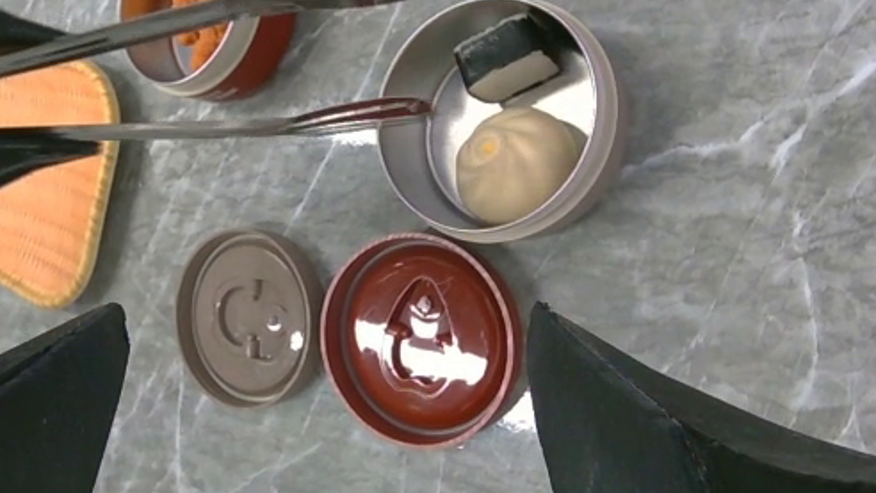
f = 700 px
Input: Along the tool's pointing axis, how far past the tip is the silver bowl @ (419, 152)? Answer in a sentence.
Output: Measured along the approach axis, the fingertips are short of the silver bowl @ (419, 152) by 0.195 m.
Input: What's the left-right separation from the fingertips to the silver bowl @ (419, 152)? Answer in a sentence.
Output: The horizontal offset in the image from the tool tip to the silver bowl @ (419, 152) is 0.042 m to the right.
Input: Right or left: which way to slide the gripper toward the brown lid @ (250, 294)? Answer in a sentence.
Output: Relative to the gripper, the brown lid @ (250, 294) is on the left.
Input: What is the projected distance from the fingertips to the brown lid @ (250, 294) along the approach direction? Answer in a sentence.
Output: Looking down the gripper's axis, the fingertips are behind the brown lid @ (250, 294) by 0.183 m.
